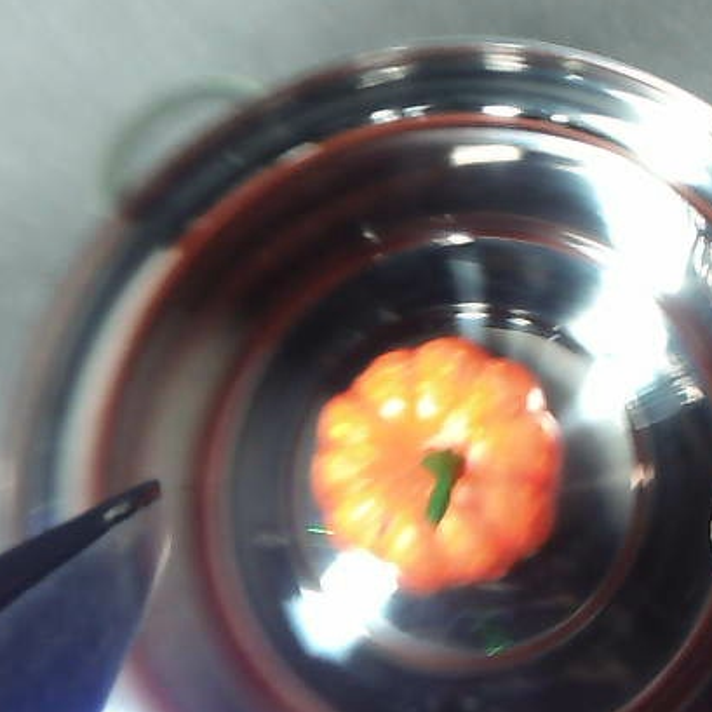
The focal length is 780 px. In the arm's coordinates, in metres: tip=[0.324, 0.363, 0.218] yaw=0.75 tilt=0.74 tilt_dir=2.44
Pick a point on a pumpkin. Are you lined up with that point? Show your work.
Pumpkin: at (437, 462)
Spot straight below the gripper: (489, 588)
Offset right in the image ≈ -0.010 m
Offset up in the image ≈ 0.026 m
Image right, in the arm's axes = (cos(yaw), sin(yaw)) = (cos(0.75), sin(0.75)) = (0.732, 0.682)
Image up, in the arm's axes = (-sin(yaw), cos(yaw)) = (-0.682, 0.732)
Move = offset right × image right + offset up × image up = -0.010 × (0.732, 0.682) + 0.026 × (-0.682, 0.732) = (-0.025, 0.012) m
Goal = tip + move = (0.324, 0.363) + (-0.025, 0.012) = (0.299, 0.375) m
Distance to move = √((-0.025)² + 0.012²) = 0.028 m
Lined up (within 0.02 m)? 0.028 ≥ 0.02, so no
